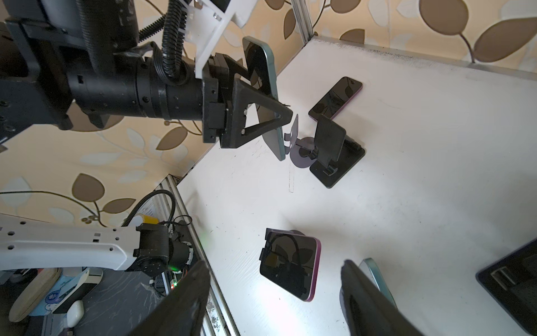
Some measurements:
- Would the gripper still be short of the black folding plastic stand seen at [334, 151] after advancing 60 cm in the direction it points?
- no
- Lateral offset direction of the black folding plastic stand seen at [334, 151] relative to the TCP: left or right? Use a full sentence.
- In the photo, the black folding plastic stand seen at [334, 151] is found to the right of the gripper.
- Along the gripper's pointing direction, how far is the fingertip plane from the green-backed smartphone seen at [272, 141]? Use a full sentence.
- The gripper's remaining advance to be level with the green-backed smartphone seen at [272, 141] is 19.4 cm.
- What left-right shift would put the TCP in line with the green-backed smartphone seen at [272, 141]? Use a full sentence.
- Compared with the fingertips, the green-backed smartphone seen at [272, 141] sits off to the side by 0.2 cm left.
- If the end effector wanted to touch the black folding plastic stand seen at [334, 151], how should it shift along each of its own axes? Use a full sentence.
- The fingertips will meet the black folding plastic stand seen at [334, 151] after a gripper-frame move of 11.4 cm right, 5.2 cm down and 27.0 cm forward.
